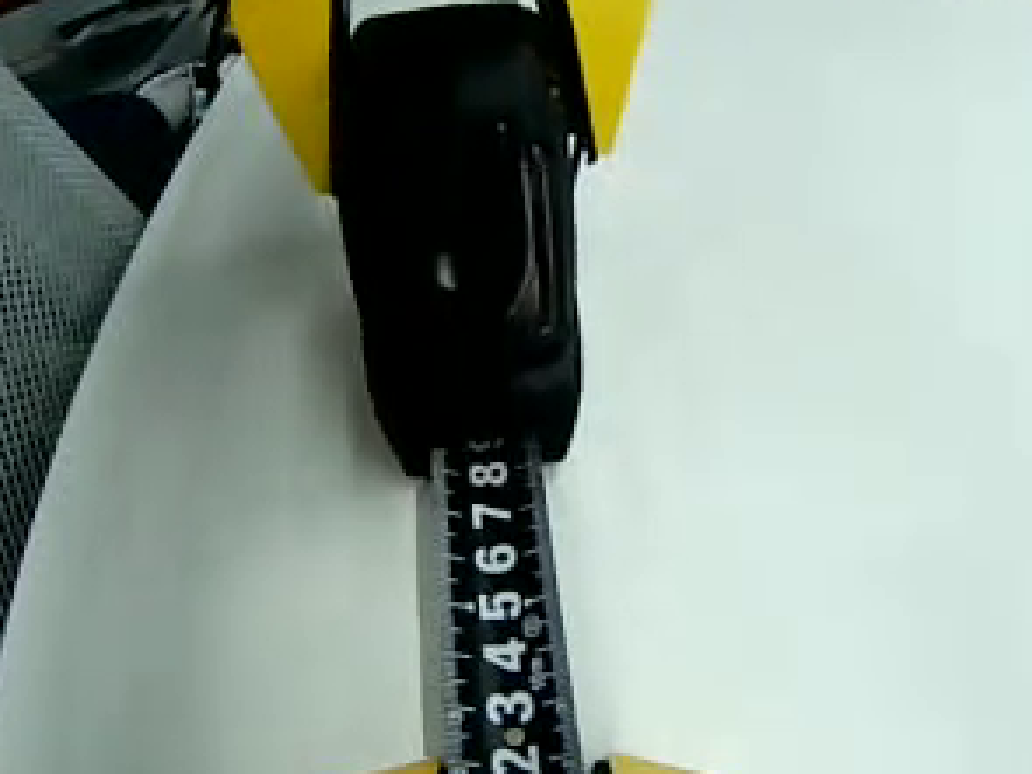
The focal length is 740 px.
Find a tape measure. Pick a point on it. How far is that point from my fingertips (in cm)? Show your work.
Where the fingertips would meet: pixel (552, 757), depth ≈ 12.5 cm
Tape measure: pixel (512, 758), depth ≈ 11.4 cm
Forward = object depth - fingertip depth = 11.4 - 12.5 = -1.1 cm
Right of the fingertips ≈ -0.7 cm
Down from the fingertips ≈ -0.6 cm
Distance = √(forward² + right² + down²) = √((-1.1)² + (-0.7)² + (-0.6)²) = 1.4 cm
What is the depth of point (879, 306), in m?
0.199
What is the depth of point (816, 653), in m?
0.138
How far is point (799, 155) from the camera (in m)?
0.250
